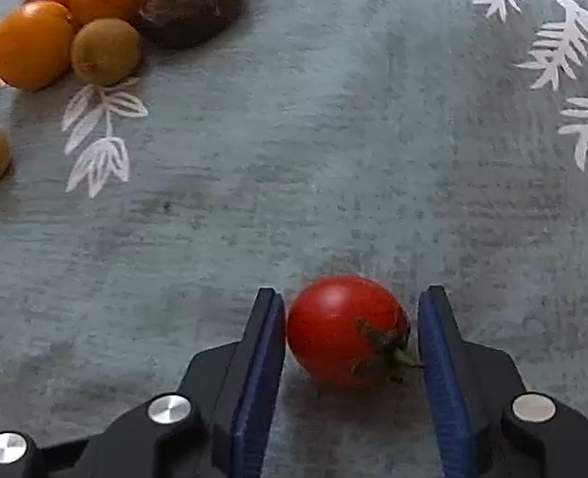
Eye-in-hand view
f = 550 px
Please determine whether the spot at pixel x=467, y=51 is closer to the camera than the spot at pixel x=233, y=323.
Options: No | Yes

No

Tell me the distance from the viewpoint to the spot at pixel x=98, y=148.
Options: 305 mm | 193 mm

193 mm

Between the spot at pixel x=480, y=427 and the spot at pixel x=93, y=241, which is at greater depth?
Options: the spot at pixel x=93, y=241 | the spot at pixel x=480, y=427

the spot at pixel x=93, y=241

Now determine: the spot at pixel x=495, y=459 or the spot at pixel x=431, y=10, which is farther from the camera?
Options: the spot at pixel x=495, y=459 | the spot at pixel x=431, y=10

the spot at pixel x=431, y=10

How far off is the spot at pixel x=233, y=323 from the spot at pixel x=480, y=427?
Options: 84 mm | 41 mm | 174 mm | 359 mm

84 mm

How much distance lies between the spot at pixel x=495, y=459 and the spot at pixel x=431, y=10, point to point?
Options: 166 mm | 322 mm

166 mm

